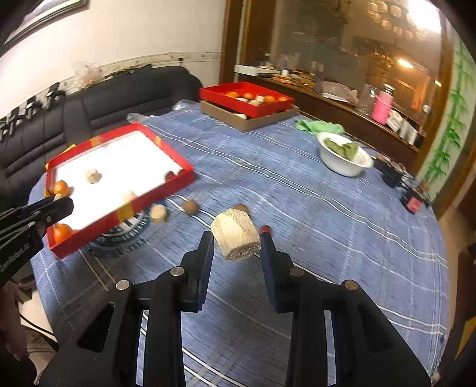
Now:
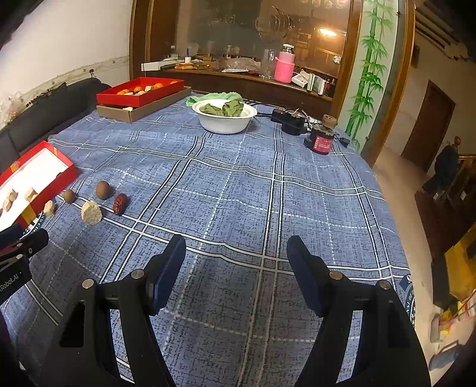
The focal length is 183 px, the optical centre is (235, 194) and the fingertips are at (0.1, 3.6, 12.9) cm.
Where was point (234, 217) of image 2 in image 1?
[360, 268]
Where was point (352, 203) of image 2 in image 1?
[428, 267]
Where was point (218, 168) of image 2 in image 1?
[344, 214]
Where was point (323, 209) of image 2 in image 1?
[411, 269]
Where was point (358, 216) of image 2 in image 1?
[430, 280]
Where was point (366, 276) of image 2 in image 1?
[424, 329]
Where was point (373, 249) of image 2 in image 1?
[433, 309]
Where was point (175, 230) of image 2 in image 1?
[319, 274]
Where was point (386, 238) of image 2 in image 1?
[442, 302]
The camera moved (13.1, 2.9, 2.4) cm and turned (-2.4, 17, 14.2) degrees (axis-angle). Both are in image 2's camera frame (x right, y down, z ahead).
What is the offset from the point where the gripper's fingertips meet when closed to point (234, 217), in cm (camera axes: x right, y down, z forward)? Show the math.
Same point in image 1: (360, 268)
Lens distortion: too large to triangulate
Depth ~ 22.2 cm
Right of the camera = (x - centre x) * depth / focal length = (234 - 235) * 22.2 / 183 = -0.1 cm
Down from the camera = (y - centre y) * depth / focal length = (217 - 194) * 22.2 / 183 = 2.8 cm
From the fingertips = (right, down, depth) - fingertips = (-0.1, 2.8, 22.2) - (0.1, 3.6, 12.9) = (-0.2, -0.8, 9.3) cm
Between the fingers? no
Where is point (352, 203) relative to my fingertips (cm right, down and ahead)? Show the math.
Same point in image 1: (428, 267)
Lens distortion: too large to triangulate
Depth ~ 25.6 cm
Right of the camera ~ 19.3 cm
Down from the camera ~ 1.5 cm
From the fingertips = (right, down, depth) - fingertips = (19.3, 1.5, 25.6) - (0.1, 3.6, 12.9) = (19.2, -2.1, 12.7) cm
Between the fingers? no
